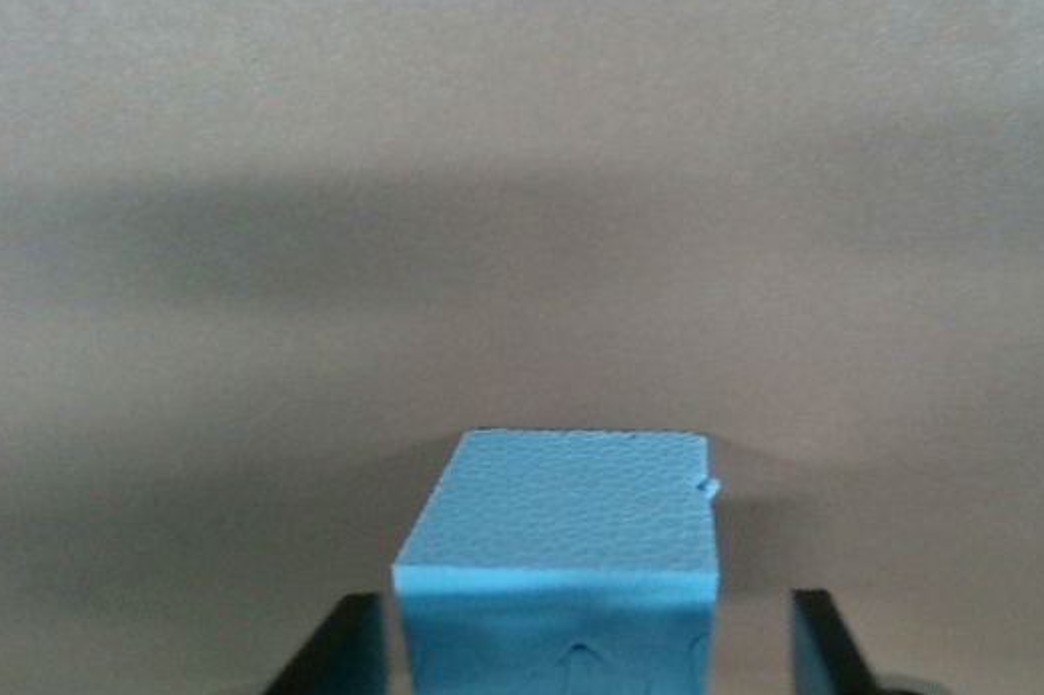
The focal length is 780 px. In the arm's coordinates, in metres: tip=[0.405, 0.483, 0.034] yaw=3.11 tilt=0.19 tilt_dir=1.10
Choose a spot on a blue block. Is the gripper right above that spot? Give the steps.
Blue block: at (558, 571)
Spot straight below the gripper: (589, 615)
Error right in the picture ~ -0.001 m
Error up in the picture ~ 0.027 m
Picture right, in the arm's axes = (cos(yaw), sin(yaw)) = (cos(3.11), sin(3.11)) = (-1.000, 0.032)
Picture up, in the arm's axes = (-sin(yaw), cos(yaw)) = (-0.032, -1.000)
Move = error right * picture right + error up * picture up = -0.001 * (-1.000, 0.032) + 0.027 * (-0.032, -1.000) = (0.000, -0.027) m
New position = tip + move = (0.405, 0.483) + (0.000, -0.027) = (0.405, 0.456) m
Length of the move = sqrt(0.000**2 + (-0.027)**2) = 0.027 m
Lined up (within 0.02 m)? 0.027 >= 0.02, so no
